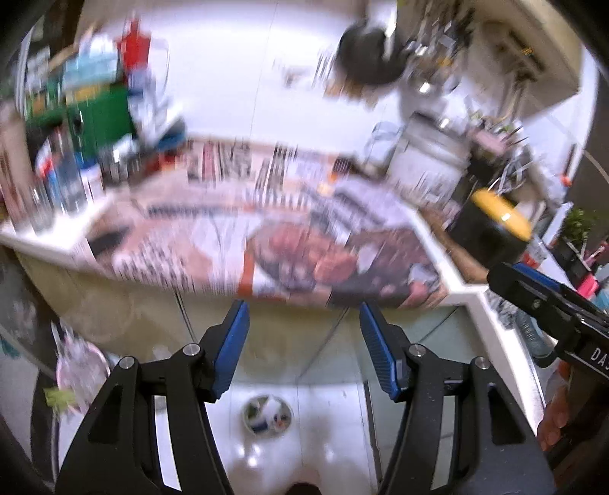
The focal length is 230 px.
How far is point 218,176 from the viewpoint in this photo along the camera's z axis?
0.55 metres

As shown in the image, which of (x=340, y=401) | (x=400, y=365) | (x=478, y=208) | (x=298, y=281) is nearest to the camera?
(x=400, y=365)

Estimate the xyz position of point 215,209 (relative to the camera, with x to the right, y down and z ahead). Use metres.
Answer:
(-0.180, -0.074, 0.446)

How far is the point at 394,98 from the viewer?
24.85 inches

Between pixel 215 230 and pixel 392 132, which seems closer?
pixel 215 230

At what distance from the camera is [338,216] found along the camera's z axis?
52.1 centimetres

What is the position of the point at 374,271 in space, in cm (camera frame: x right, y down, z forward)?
(12.5, 4.6, 40.8)

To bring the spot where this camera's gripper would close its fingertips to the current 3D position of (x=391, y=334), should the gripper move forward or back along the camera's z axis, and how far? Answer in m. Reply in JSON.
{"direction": "back", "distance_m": 0.037}

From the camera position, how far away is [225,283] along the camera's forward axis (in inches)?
13.04

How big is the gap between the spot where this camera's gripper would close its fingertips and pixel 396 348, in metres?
0.06

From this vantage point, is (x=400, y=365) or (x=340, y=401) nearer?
(x=400, y=365)

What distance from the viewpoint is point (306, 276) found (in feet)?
1.21

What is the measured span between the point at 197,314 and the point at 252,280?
0.579ft

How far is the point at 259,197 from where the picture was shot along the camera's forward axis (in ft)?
1.67

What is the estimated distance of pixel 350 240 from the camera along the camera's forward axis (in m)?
0.46

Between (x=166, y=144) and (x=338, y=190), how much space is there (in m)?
0.51

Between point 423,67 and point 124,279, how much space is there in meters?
0.92

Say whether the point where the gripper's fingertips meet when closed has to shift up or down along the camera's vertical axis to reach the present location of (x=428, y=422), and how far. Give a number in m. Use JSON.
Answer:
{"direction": "down", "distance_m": 0.018}

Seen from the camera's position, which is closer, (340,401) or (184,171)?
(184,171)

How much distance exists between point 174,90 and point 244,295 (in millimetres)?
695

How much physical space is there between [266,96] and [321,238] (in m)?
0.50

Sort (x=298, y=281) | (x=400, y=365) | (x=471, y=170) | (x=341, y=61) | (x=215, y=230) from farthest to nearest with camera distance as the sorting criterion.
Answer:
(x=471, y=170)
(x=341, y=61)
(x=215, y=230)
(x=298, y=281)
(x=400, y=365)

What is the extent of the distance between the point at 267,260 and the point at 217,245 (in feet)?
0.29

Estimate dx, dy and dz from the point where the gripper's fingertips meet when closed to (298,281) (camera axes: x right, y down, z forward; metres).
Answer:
(-0.010, 0.019, 0.226)

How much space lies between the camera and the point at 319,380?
81.3 centimetres

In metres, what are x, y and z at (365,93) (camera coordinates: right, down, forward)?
(0.195, -0.491, 0.622)

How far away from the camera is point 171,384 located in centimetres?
5.8
